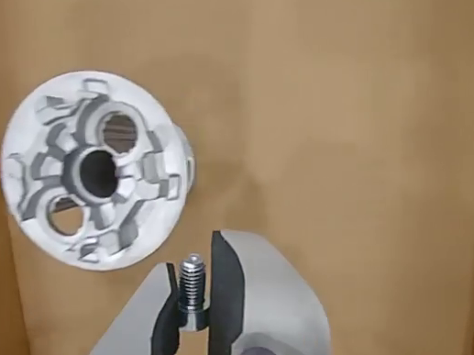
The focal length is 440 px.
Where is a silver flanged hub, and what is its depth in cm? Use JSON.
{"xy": [96, 164], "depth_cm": 13.3}
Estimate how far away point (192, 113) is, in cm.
17.5
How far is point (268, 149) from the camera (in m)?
0.174
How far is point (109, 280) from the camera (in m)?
0.201
